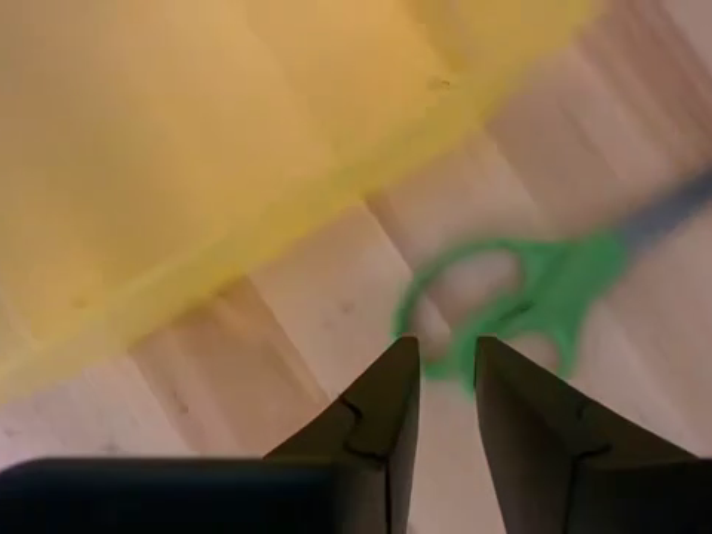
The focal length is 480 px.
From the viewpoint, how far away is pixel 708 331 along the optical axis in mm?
148

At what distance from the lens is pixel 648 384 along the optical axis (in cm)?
14.7

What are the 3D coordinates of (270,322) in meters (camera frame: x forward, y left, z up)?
(0.156, 0.026, -0.018)

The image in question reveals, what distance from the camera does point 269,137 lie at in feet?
0.529

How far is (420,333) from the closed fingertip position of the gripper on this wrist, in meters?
0.045

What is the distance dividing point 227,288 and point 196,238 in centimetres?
1.9

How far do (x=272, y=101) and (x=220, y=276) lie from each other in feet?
0.196

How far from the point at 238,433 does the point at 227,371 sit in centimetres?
1.9

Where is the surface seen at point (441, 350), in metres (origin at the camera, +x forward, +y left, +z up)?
(0.151, -0.027, -0.027)

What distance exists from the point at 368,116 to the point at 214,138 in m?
0.051

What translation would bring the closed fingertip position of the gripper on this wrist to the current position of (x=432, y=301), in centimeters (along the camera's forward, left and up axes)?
(4.6, -0.3, 0.9)

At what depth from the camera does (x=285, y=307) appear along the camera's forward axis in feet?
0.511

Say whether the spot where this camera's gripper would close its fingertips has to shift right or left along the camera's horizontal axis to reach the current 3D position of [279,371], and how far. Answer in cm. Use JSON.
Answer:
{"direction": "left", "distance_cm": 4.5}

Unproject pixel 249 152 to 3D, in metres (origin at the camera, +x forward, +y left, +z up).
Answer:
(0.161, 0.034, 0.037)

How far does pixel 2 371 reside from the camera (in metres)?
0.158

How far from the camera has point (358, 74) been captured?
162mm

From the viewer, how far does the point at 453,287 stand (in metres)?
0.153

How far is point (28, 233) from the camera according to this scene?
16.1cm

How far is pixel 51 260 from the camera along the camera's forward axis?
0.526ft

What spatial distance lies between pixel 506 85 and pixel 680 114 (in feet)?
0.203

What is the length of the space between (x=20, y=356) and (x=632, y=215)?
20.1 cm

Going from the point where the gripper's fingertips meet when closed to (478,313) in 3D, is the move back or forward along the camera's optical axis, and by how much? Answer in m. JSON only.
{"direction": "forward", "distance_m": 0.044}
